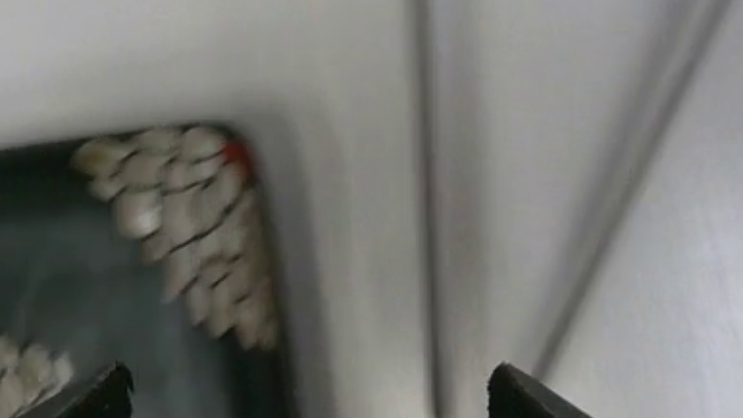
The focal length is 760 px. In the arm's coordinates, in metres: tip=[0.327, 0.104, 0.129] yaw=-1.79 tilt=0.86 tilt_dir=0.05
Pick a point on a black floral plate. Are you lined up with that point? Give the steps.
Black floral plate: at (35, 287)
Where the gripper would land if it went straight down: (410, 314)
Gap right in the image ≈ -0.145 m
Gap up in the image ≈ 0.006 m
Image right, in the arm's axes = (cos(yaw), sin(yaw)) = (cos(-1.79), sin(-1.79)) = (-0.217, -0.976)
Image up, in the arm's axes = (-sin(yaw), cos(yaw)) = (0.976, -0.217)
Move = gap right × image right + gap up × image up = -0.145 × (-0.217, -0.976) + 0.006 × (0.976, -0.217) = (0.037, 0.140) m
New position = tip + move = (0.327, 0.104) + (0.037, 0.140) = (0.364, 0.244) m
Distance to move = √(0.037² + 0.140²) = 0.145 m
Lined up (within 0.02 m)? 0.145 ≥ 0.02, so no
